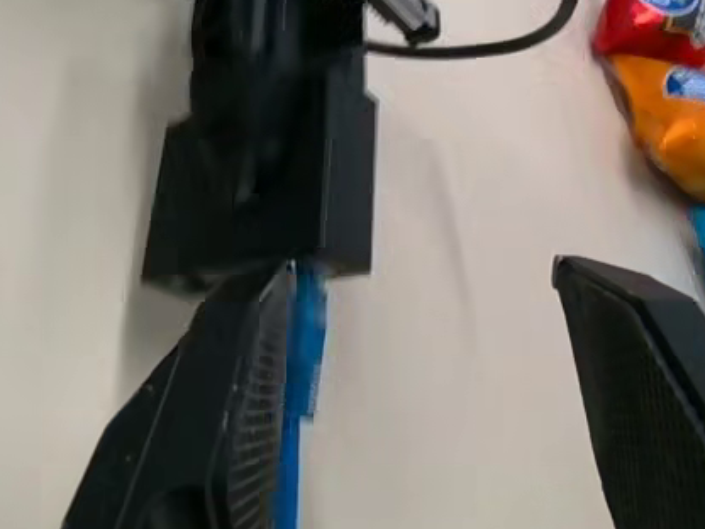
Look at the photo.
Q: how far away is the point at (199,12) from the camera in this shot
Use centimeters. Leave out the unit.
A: 16
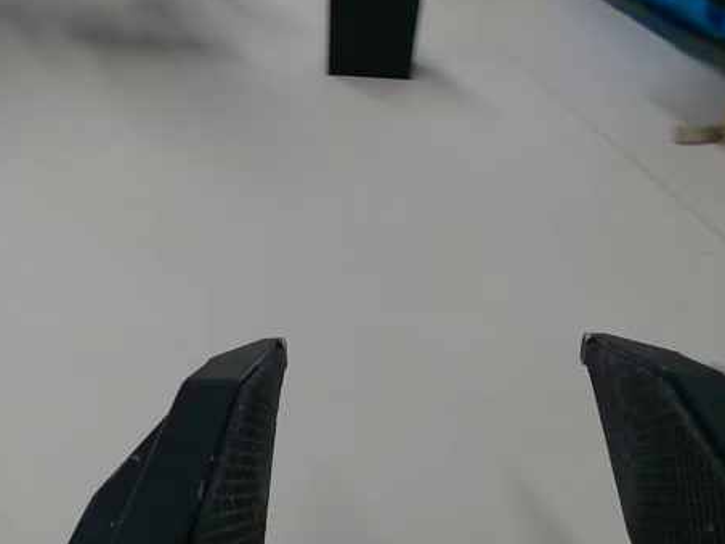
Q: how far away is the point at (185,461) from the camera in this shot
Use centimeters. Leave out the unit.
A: 6
